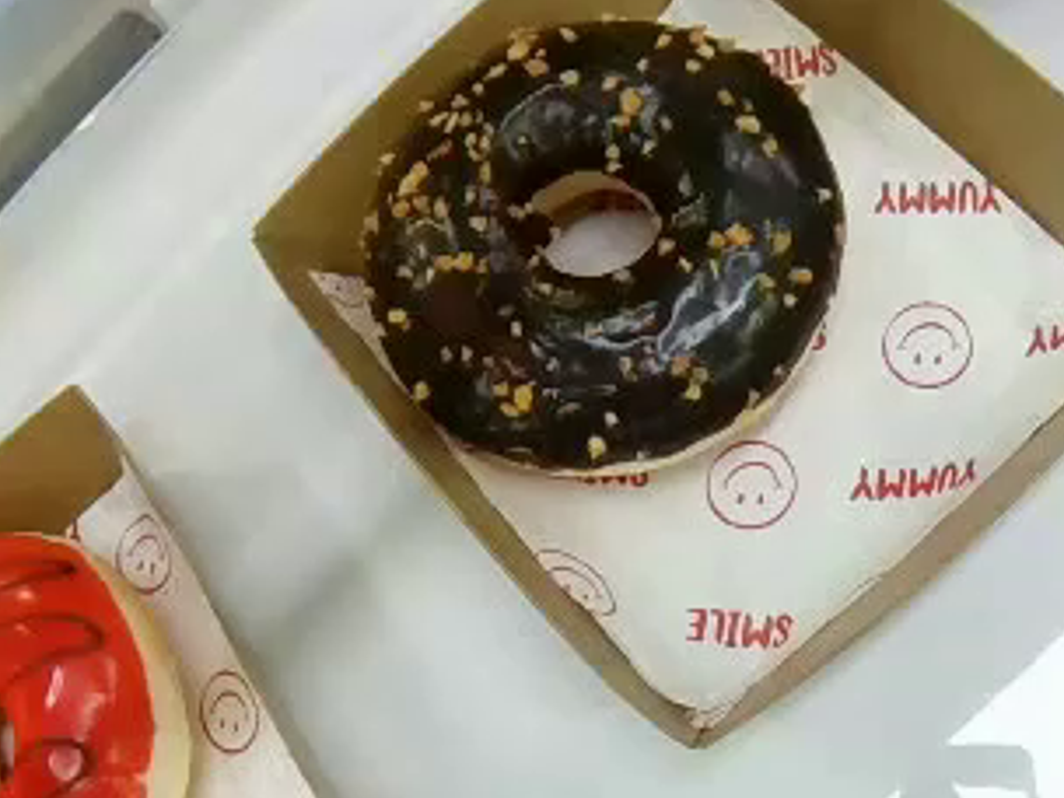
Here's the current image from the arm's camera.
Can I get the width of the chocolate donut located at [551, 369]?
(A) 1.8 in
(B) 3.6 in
B
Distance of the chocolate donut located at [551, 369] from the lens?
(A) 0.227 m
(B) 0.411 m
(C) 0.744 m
A
